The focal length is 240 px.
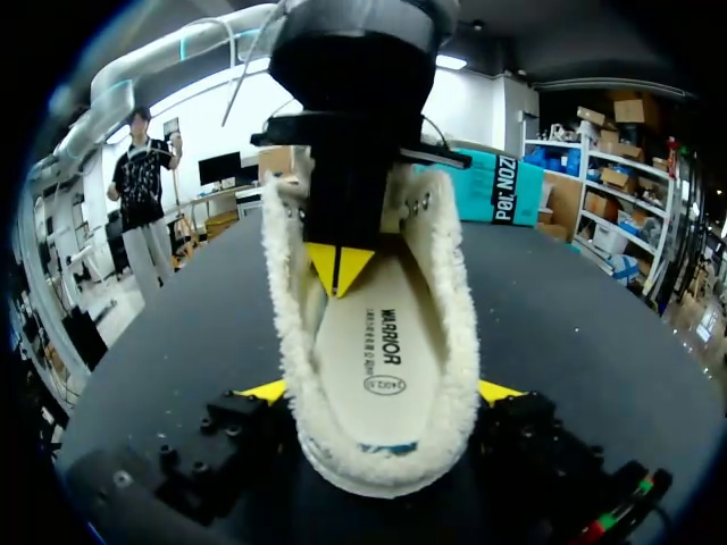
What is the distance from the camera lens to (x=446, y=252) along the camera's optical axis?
0.102 metres

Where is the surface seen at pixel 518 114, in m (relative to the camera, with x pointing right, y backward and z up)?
(2.287, -2.592, 2.889)

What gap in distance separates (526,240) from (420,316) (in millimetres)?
358

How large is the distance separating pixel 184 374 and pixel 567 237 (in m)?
2.308

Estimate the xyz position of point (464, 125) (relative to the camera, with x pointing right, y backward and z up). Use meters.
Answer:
(1.290, -2.818, 2.503)

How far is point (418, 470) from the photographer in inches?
1.85

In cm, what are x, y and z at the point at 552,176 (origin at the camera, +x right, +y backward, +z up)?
(165.8, -163.4, 108.6)

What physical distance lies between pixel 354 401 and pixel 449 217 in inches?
3.58

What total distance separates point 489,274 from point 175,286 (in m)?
0.377

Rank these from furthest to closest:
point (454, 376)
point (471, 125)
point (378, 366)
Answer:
point (471, 125), point (378, 366), point (454, 376)

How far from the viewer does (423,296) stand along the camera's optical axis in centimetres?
14.8

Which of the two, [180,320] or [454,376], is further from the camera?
[180,320]

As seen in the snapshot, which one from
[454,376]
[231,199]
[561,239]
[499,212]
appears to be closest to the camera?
[454,376]

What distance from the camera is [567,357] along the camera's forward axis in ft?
0.425

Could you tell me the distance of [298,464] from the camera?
0.252 ft

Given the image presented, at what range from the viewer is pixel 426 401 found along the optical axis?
0.258 feet

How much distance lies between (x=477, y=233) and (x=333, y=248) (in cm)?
31.4

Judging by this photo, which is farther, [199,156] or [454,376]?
[199,156]

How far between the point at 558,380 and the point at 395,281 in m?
0.132

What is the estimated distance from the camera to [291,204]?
0.128 meters

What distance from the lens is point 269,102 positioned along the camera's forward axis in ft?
7.275

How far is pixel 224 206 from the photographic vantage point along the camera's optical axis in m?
2.590

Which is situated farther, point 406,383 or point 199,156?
point 199,156
